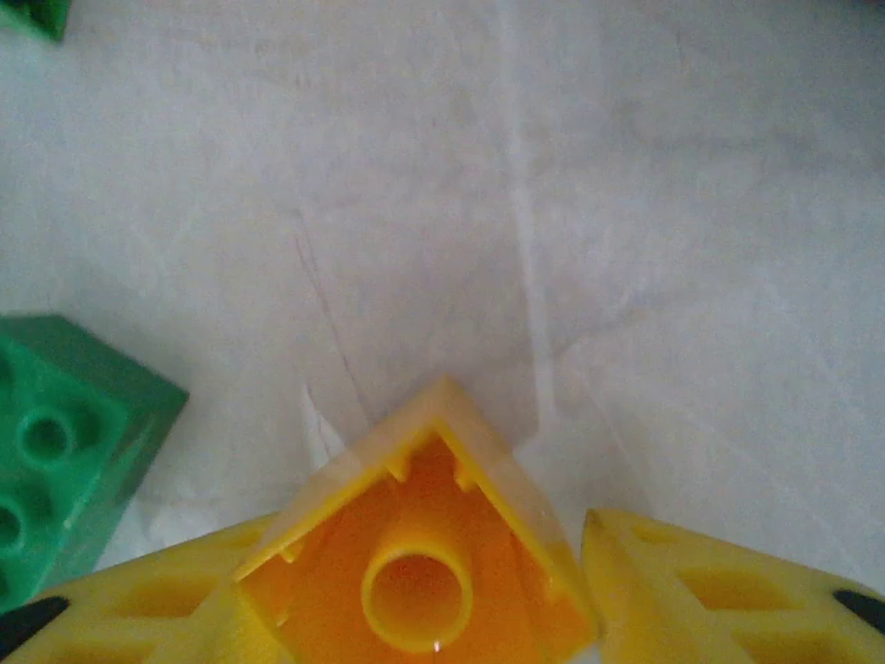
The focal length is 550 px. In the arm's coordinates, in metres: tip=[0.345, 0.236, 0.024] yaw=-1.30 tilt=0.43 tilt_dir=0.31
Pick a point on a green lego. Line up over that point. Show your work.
Green lego: pixel (87, 418)
Where the gripper would land: (444, 538)
Error right in the picture ≈ -0.056 m
Error up in the picture ≈ 0.023 m
Picture right, in the arm's axes = (cos(yaw), sin(yaw)) = (cos(-1.30), sin(-1.30)) = (0.267, -0.964)
Picture up, in the arm's axes = (-sin(yaw), cos(yaw)) = (0.964, 0.267)
Move = error right × picture right + error up × picture up = -0.056 × (0.267, -0.964) + 0.023 × (0.964, 0.267) = (0.007, 0.060) m
Goal = tip + move = (0.345, 0.236) + (0.007, 0.060) = (0.352, 0.296) m
Length of the move = √(0.007² + 0.060²) = 0.060 m
Already lined up (within 0.02 m)? 0.060 ≥ 0.02, so no
